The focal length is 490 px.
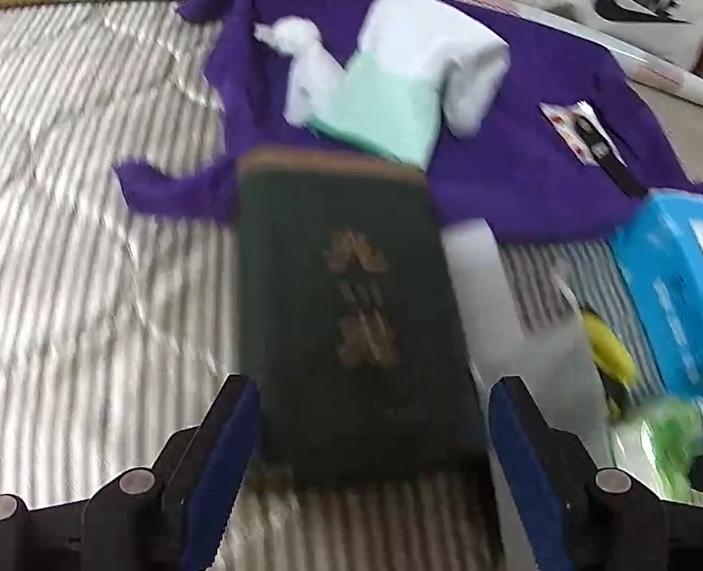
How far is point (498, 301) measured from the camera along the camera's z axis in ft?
0.614

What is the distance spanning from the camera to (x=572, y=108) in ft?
1.160

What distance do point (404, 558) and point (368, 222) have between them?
0.136 meters

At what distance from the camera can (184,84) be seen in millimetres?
274

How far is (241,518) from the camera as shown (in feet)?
0.564

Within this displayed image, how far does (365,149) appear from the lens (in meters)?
0.256

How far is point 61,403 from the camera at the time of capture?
0.570 feet

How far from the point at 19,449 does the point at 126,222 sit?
11.9cm

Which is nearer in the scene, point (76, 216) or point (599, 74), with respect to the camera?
point (76, 216)

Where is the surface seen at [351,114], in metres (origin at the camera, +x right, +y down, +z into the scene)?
(-0.001, -0.092, 0.254)

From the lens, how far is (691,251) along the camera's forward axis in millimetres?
229

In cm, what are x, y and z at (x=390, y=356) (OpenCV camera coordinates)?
(1.2, 2.2, 15.1)

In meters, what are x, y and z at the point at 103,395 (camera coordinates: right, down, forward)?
(-0.103, 0.046, 0.181)

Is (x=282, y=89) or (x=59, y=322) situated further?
(x=282, y=89)

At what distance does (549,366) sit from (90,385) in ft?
0.612

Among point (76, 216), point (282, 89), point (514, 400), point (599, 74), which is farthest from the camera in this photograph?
point (599, 74)

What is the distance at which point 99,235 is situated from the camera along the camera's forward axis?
21.5 cm

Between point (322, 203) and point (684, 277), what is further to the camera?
point (684, 277)

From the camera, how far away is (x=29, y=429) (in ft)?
0.537

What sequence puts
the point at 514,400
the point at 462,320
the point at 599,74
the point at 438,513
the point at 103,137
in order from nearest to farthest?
the point at 514,400 → the point at 462,320 → the point at 438,513 → the point at 103,137 → the point at 599,74

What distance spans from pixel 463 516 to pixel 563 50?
1.235 ft

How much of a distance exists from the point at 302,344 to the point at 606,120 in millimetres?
346

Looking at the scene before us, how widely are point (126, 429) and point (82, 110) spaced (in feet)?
0.617
